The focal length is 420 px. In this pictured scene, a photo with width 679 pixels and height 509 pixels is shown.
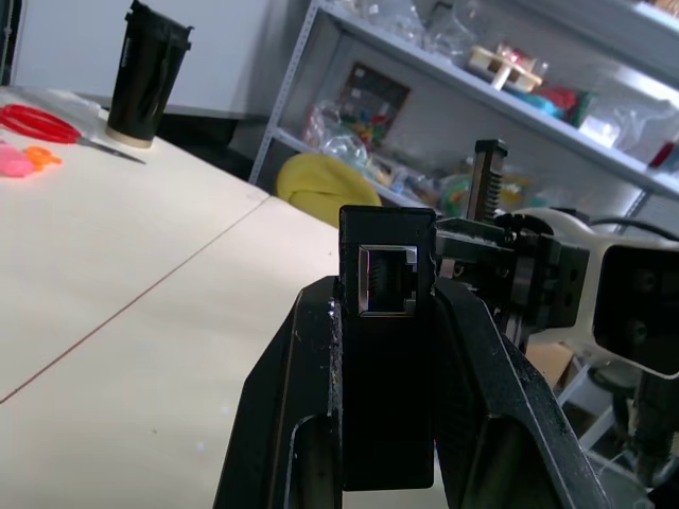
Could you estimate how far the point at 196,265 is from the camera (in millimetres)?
397

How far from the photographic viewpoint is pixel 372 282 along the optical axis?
8.9 centimetres

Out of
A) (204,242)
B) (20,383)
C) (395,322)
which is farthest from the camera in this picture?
(204,242)

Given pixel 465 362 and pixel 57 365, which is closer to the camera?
pixel 465 362

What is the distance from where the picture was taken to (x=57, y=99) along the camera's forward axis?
60.7cm

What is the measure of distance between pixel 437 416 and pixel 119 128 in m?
0.628

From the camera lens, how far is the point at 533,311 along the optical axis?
0.497 feet

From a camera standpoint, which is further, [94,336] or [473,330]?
[94,336]

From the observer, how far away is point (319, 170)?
1.063m

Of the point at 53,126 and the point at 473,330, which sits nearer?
the point at 473,330

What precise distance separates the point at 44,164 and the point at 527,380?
0.512 m

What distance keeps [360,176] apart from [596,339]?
3.296 feet

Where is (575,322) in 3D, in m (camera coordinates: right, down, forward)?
(0.086, 0.024, 0.152)

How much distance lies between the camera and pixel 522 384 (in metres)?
0.064

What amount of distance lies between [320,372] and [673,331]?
4.93 inches

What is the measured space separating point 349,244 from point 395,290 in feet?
0.045

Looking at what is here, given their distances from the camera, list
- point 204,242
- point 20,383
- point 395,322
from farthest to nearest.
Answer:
point 204,242
point 20,383
point 395,322

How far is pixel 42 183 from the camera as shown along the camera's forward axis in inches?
15.82

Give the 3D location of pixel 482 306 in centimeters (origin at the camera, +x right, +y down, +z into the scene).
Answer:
(2.8, 1.0, 8.1)

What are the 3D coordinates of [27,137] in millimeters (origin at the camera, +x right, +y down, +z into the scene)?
(-351, -135, 464)

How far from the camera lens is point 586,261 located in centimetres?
15.0

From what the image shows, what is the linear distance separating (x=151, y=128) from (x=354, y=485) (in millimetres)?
618

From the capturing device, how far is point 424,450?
8.6cm
